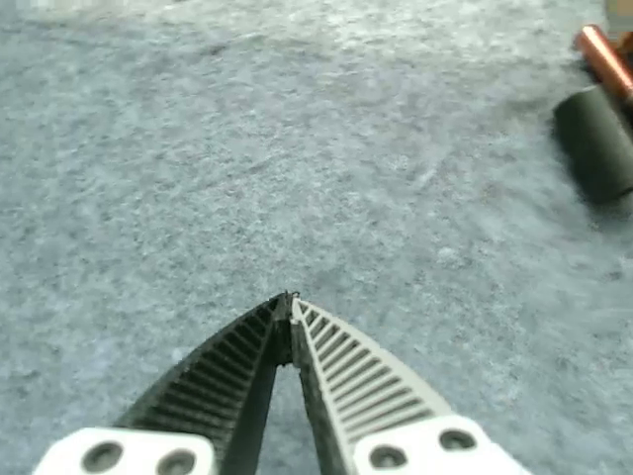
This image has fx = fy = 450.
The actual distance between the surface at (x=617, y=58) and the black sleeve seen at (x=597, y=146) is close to 37 mm.
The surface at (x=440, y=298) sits 144 mm from the camera.
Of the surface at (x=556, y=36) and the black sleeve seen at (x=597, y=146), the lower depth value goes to the black sleeve seen at (x=597, y=146).
